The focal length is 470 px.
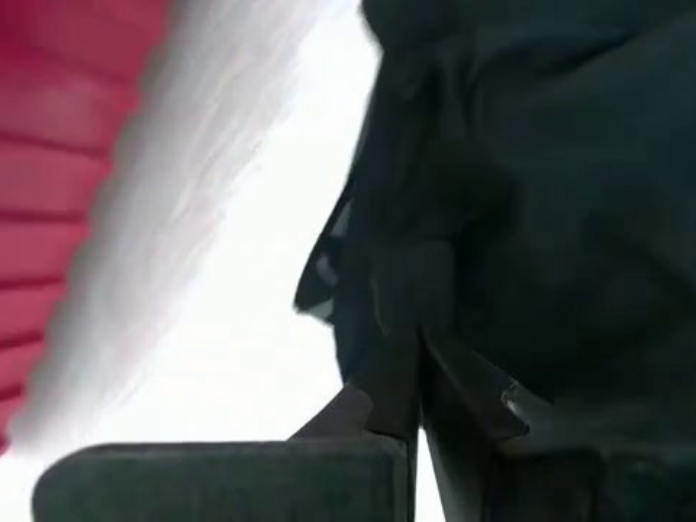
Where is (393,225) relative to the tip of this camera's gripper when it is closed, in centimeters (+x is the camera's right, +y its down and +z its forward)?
(-0.1, -3.2, 4.4)

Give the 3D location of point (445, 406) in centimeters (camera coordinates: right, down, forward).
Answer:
(1.6, 2.4, 7.7)

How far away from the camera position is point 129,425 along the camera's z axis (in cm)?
24.0

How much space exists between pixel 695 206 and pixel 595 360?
0.054 metres

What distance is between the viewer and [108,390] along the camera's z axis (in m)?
0.243

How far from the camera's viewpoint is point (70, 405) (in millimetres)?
251

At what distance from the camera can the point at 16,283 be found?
20.2 cm

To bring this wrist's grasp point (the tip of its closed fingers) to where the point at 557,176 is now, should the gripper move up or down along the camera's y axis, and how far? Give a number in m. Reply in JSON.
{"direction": "up", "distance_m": 0.046}

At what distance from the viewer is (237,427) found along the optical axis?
0.216 metres

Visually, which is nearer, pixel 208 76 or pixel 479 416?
pixel 479 416

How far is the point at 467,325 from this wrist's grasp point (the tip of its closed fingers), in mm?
42

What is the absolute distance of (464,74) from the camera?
5.76 inches

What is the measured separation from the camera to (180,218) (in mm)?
223

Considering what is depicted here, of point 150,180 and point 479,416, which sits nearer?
point 479,416

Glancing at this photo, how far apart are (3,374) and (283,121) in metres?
0.168

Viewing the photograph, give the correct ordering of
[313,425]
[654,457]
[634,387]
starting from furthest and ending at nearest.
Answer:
[634,387] > [313,425] > [654,457]

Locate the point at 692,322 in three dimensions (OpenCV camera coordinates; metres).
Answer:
(0.099, 0.018, 0.128)

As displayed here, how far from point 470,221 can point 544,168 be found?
2.7cm

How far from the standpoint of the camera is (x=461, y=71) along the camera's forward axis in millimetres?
147

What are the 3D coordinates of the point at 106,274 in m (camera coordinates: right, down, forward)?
(-0.121, 0.007, 0.241)

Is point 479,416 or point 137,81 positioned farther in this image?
point 137,81

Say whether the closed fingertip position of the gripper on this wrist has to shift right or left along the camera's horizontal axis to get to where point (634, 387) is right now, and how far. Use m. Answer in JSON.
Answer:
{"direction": "right", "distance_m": 0.068}

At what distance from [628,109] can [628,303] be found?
59mm

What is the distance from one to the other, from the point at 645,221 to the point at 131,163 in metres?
0.221

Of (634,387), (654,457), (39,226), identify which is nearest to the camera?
(654,457)

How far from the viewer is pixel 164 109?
0.226 m

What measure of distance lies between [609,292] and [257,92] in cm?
16.1
